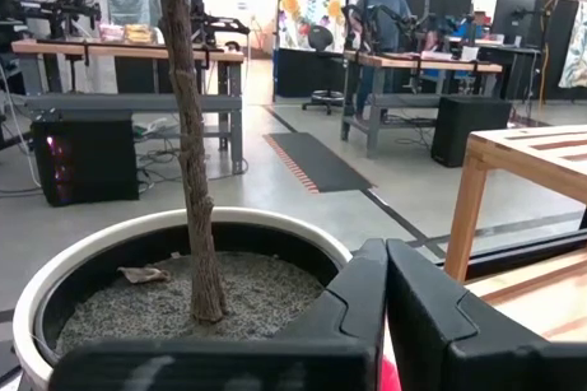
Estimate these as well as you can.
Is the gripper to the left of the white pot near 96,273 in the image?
Nope.
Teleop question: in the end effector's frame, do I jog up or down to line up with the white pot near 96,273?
Down.
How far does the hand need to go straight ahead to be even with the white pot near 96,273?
Approx. 136mm.
